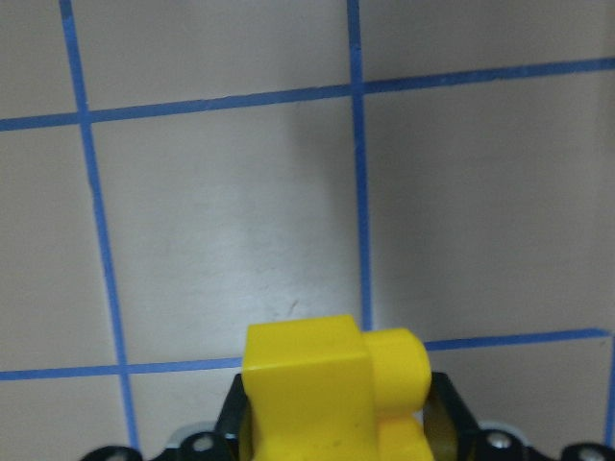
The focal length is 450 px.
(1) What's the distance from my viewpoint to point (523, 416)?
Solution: 442 millimeters.
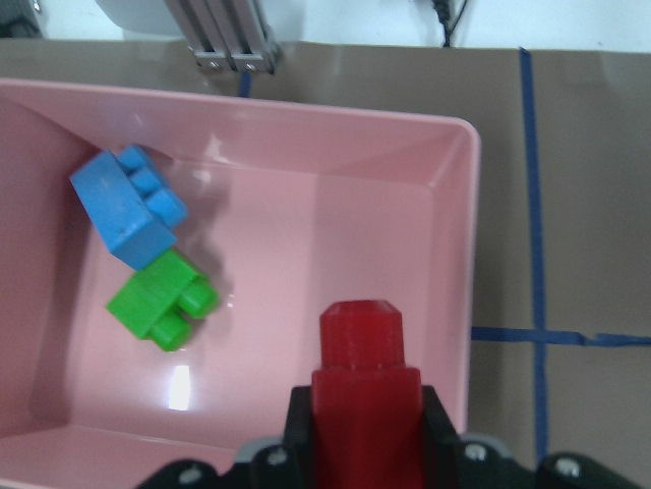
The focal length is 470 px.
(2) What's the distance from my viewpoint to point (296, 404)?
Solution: 143 millimeters.
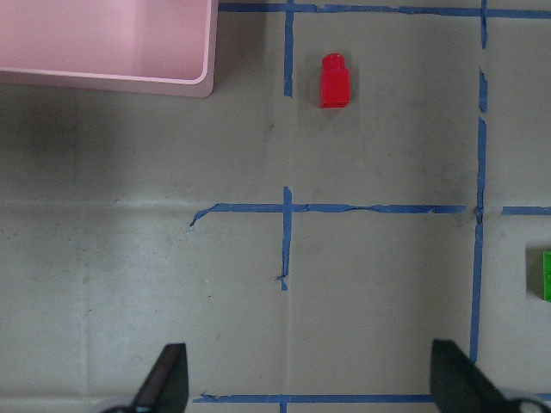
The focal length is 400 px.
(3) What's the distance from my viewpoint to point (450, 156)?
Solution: 491 millimeters.
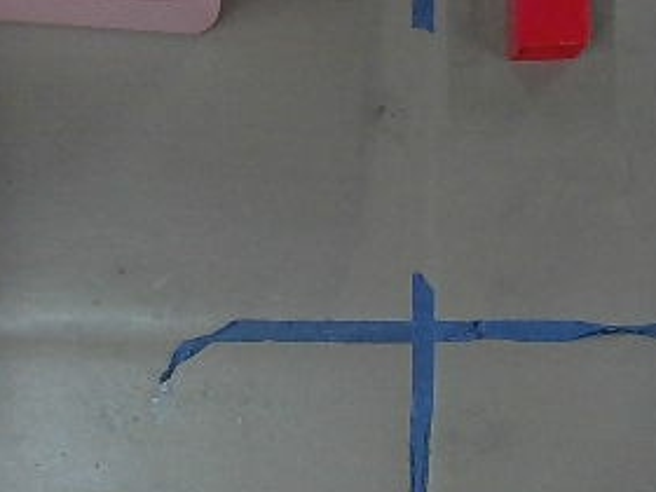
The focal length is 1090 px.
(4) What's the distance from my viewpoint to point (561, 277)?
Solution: 489 millimeters.
